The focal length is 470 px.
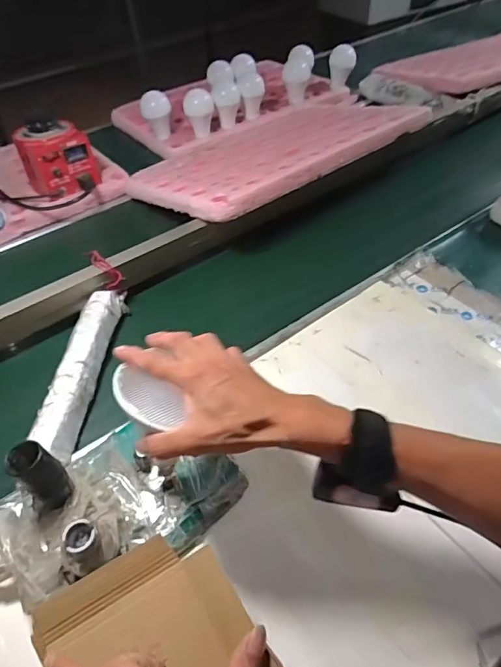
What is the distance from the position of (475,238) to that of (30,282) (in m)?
0.925

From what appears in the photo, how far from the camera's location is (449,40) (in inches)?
59.95

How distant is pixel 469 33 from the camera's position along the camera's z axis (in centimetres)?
146.0

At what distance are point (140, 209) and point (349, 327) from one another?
56.1 centimetres

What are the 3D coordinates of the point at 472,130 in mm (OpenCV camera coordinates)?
(530, -485, 1123)

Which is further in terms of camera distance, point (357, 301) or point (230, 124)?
point (230, 124)

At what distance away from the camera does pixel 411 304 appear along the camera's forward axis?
0.687m

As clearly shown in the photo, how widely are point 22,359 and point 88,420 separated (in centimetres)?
20.8

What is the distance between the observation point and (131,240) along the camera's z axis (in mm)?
1035

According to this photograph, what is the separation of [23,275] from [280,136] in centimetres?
64.3

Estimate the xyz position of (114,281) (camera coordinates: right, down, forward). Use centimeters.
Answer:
(-20.5, -7.9, 70.8)

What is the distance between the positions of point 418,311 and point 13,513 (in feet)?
1.853

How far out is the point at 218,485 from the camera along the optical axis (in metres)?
0.504

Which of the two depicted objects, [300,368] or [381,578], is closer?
[381,578]

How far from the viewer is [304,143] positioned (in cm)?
89.0

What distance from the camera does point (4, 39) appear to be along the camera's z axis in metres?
2.208

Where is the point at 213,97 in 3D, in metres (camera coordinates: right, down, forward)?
(-0.082, -0.517, 1.026)

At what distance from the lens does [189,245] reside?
30.89 inches

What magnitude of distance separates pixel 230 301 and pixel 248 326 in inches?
2.06

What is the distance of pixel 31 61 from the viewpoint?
2373mm

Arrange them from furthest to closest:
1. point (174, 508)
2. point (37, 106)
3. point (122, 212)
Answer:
point (37, 106) > point (122, 212) > point (174, 508)

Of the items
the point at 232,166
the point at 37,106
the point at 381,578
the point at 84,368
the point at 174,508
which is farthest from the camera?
the point at 37,106

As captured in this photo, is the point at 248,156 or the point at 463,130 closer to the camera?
the point at 248,156
